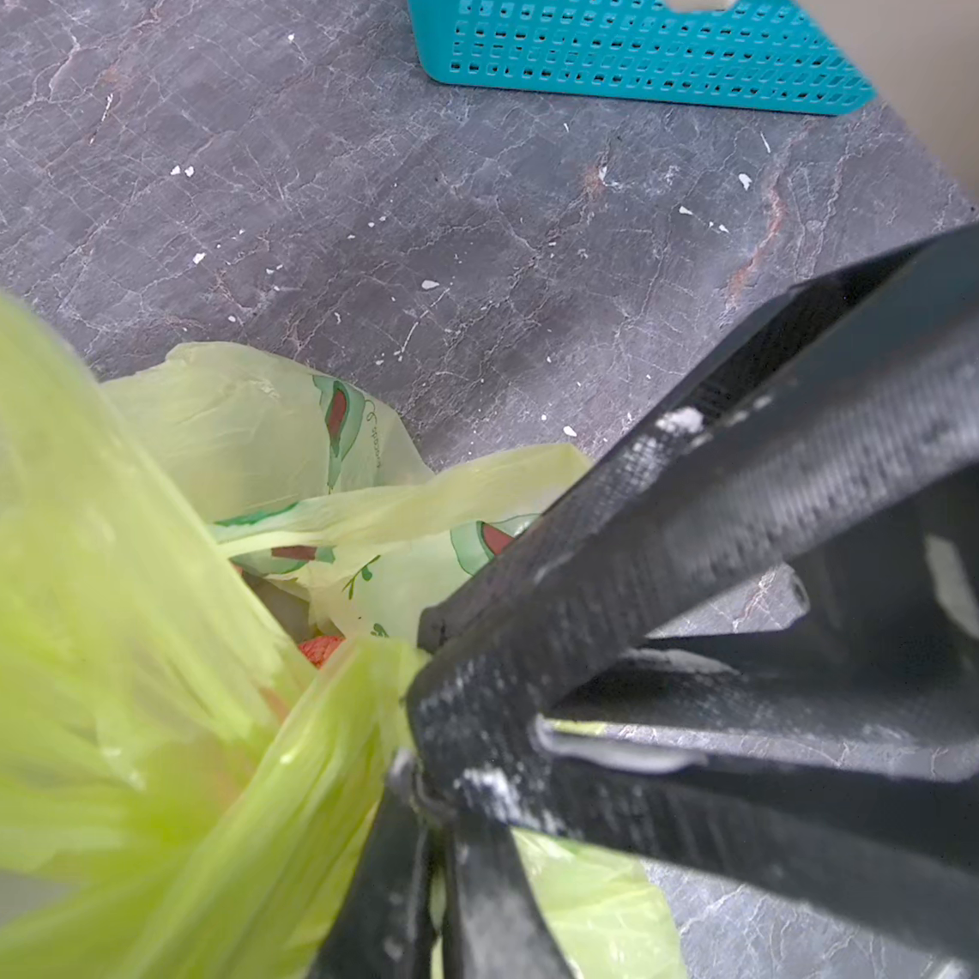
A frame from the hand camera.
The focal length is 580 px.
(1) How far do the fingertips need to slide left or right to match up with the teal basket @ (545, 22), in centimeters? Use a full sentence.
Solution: The side offset from the fingertips to the teal basket @ (545, 22) works out to 5.7 cm to the right.
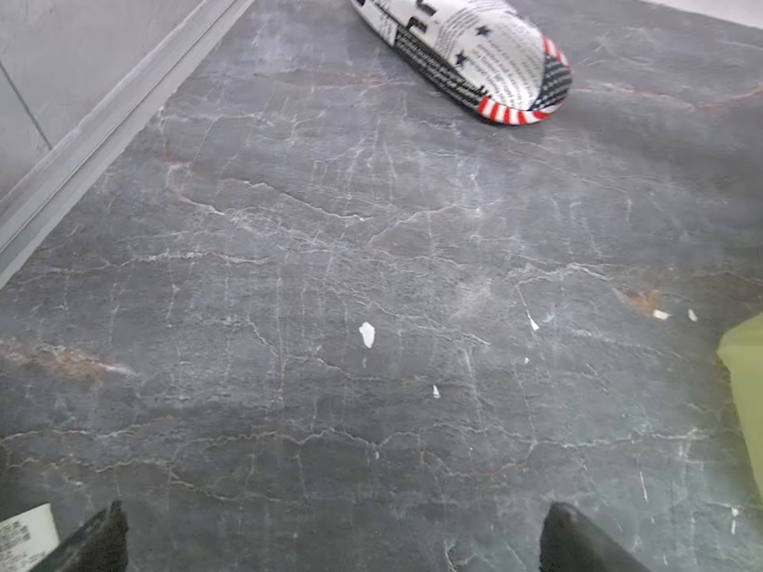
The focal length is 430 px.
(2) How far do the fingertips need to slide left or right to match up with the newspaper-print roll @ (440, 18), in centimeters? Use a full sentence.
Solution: The side offset from the fingertips to the newspaper-print roll @ (440, 18) works out to 5.6 cm to the right.
